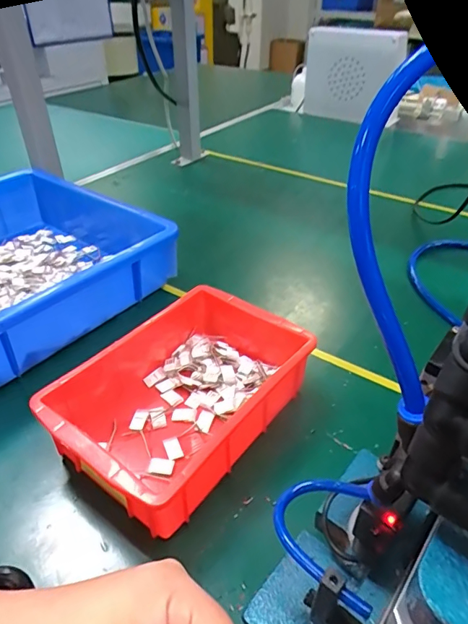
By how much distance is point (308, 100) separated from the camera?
37.63 inches

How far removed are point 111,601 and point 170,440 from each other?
15.8cm

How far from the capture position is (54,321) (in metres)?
0.397

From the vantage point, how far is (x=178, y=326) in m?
0.414

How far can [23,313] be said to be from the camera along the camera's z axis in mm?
363

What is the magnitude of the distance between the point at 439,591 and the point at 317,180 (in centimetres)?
76.5

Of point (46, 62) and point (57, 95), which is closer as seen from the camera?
point (46, 62)

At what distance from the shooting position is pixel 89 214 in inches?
23.83

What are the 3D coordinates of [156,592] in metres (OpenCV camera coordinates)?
(-0.034, 0.124, 0.195)

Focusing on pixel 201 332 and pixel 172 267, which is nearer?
pixel 201 332

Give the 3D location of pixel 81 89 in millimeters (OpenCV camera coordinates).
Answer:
(-333, -484, 962)

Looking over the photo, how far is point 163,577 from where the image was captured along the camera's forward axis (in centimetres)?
20.3

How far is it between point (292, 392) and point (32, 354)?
23.5 centimetres

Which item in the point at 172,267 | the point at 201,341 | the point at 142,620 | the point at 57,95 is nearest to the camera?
the point at 142,620

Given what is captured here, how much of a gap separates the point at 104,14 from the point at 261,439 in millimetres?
981

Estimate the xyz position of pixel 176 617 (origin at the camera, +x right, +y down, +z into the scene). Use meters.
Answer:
(-0.025, 0.132, 0.191)

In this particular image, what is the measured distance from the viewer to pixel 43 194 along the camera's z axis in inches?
22.33

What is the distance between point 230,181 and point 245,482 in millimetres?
620

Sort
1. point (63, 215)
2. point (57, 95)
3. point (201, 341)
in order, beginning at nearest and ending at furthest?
point (201, 341) → point (63, 215) → point (57, 95)

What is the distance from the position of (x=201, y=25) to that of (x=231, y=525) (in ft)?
7.076

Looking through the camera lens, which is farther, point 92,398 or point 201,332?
point 201,332

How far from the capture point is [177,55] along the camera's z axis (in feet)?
2.164

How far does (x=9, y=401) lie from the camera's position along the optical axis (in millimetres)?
382
